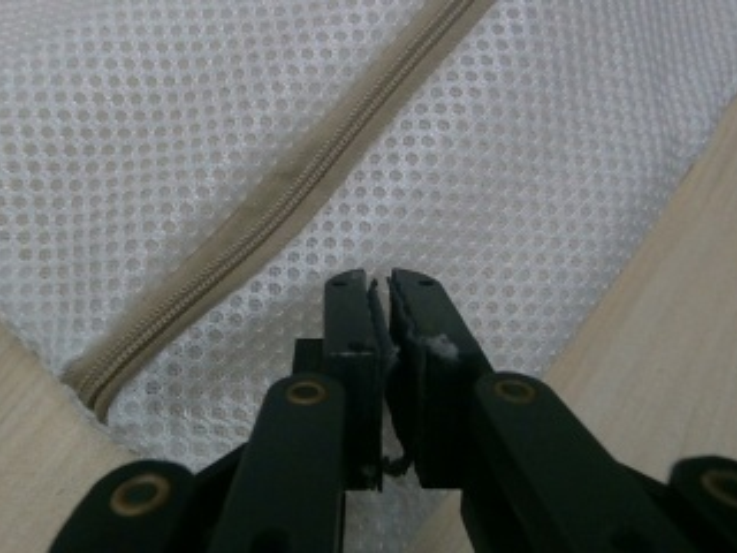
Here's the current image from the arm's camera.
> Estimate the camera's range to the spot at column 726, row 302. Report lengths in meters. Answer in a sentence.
The distance from the camera to the spot at column 726, row 302 is 0.178m.
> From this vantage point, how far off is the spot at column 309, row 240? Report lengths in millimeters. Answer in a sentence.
The spot at column 309, row 240 is at a depth of 117mm.
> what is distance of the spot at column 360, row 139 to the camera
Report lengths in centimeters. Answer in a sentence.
Along the camera's viewing axis, the spot at column 360, row 139 is 12.5cm out.
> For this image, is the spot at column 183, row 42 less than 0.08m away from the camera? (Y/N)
N
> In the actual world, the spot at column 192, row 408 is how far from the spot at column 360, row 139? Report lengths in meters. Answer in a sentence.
The distance from the spot at column 192, row 408 to the spot at column 360, row 139 is 0.075m.
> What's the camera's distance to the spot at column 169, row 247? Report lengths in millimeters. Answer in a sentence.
The spot at column 169, row 247 lies at roughly 113mm from the camera.
